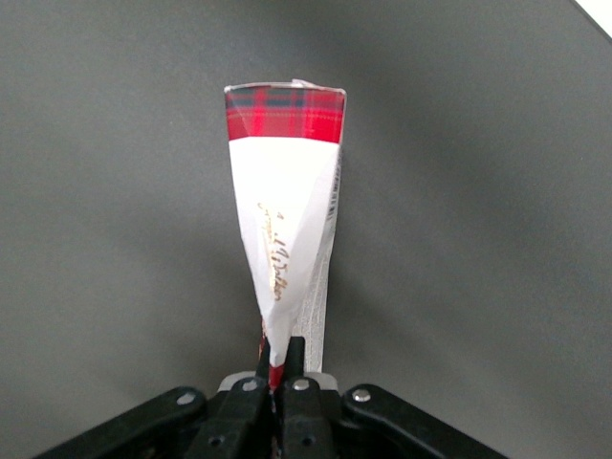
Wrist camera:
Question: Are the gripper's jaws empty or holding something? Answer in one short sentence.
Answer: The gripper's jaws are holding something.

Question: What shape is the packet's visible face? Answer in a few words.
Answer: A long, tapering wedge

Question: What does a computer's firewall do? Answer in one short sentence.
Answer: It filters network traffic to block unwanted connections.

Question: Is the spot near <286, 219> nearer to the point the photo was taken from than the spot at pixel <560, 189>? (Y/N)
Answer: Y.

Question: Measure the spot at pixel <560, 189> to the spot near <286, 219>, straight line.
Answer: In the real scene, the spot at pixel <560, 189> and the spot near <286, 219> are separated by 0.202 m, point to point.

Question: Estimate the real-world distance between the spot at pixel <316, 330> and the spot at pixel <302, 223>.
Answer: The direct distance between the spot at pixel <316, 330> and the spot at pixel <302, 223> works out to 0.123 m.

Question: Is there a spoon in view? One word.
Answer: No

